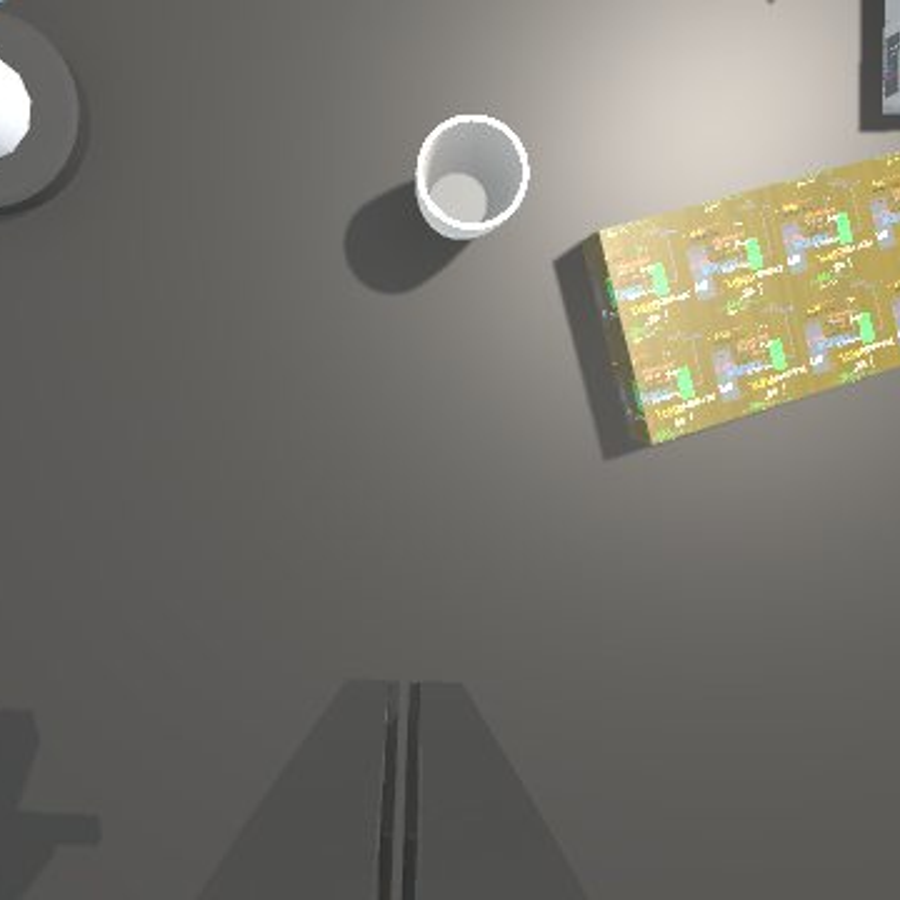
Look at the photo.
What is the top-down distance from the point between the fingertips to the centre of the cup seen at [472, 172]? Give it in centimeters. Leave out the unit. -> 12.9
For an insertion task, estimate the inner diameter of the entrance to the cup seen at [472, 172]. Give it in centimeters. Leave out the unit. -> 4.2
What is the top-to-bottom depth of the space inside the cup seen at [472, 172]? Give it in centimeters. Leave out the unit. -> 7.0
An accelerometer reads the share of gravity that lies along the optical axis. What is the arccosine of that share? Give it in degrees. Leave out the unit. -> 7
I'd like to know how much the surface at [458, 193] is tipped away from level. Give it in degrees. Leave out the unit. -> 0
